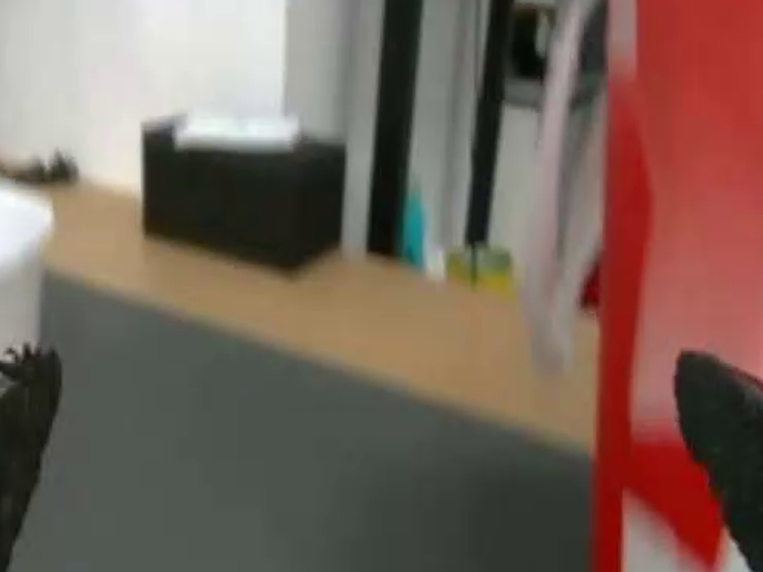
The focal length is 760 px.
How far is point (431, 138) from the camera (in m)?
1.359
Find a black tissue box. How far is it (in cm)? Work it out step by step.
Pixel: (263, 207)
Edges: (144, 181), (341, 209)
Apparent size = √((341 - 144)² + (209 - 181)²) = 199 px
Actual size ≈ 22.6 cm
Depth = focal length × actual size / apparent size = 760 × 22.6 / 199 = 86.3 cm
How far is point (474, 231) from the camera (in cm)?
158.4
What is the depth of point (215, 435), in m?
0.545
